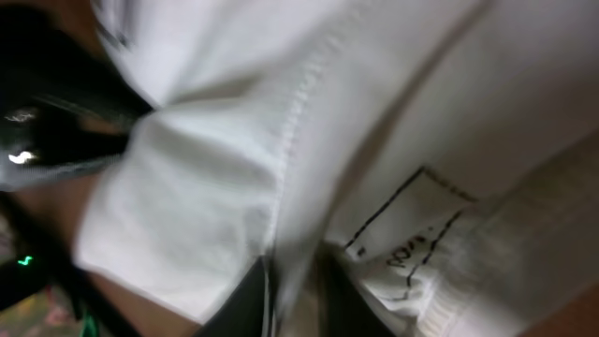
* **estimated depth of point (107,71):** 150 millimeters
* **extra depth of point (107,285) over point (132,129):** 227 millimeters
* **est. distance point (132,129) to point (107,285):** 323 millimeters
